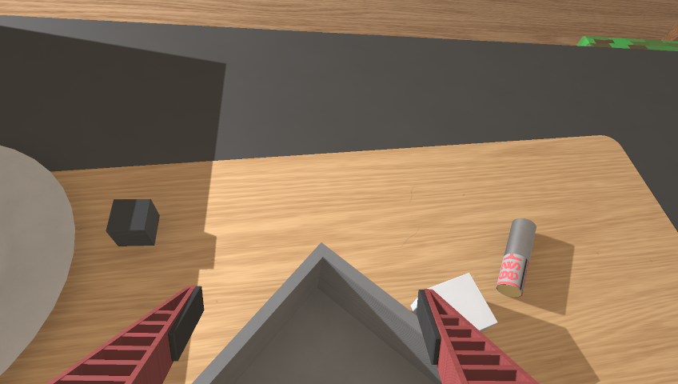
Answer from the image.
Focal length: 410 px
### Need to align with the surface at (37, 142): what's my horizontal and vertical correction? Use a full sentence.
Getting the TCP in line with the surface at (37, 142) takes 10.6 inches to the left and 0.7 inches up.

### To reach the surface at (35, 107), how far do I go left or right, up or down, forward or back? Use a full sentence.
The TCP reaches the surface at (35, 107) after a tool-frame translation of 11.3 inches to the left, 1.8 inches up and 10.3 inches forward.

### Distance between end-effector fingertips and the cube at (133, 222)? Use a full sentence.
Right now, the cube at (133, 222) is 8.3 inches from the gripper tips.

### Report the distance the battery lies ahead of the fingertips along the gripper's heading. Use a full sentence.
In the pointing direction, the distance still to close between the jaws and the battery is 6.4 inches.

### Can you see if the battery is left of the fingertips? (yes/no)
No.

